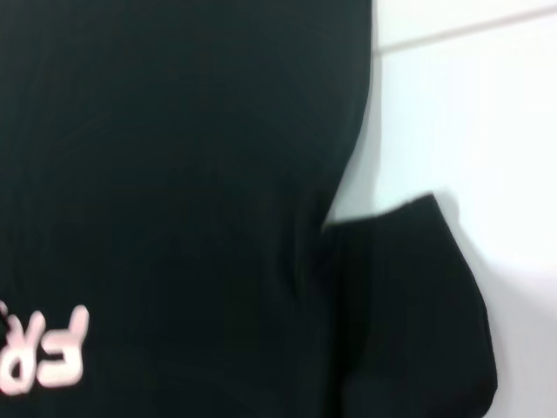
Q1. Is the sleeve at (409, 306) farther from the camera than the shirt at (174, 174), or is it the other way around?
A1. shirt

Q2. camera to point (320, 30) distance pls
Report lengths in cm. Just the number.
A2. 35.2

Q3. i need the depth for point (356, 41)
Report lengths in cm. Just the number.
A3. 33.7

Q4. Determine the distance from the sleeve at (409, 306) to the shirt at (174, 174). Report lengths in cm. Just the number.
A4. 18.1

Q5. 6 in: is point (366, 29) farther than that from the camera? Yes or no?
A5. yes

